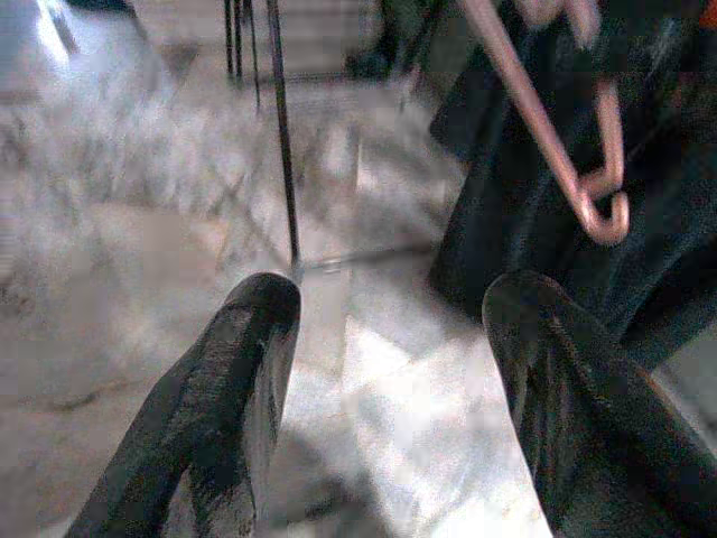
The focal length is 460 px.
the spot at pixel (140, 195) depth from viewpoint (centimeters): 102.7
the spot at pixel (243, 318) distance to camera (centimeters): 7.5
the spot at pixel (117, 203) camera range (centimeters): 100.3
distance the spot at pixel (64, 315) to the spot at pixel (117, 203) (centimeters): 28.1
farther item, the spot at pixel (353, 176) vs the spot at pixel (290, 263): spot at pixel (353, 176)
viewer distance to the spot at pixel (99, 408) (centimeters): 77.4
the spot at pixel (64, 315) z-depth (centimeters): 84.4
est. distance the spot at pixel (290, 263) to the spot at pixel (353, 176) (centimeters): 35.3
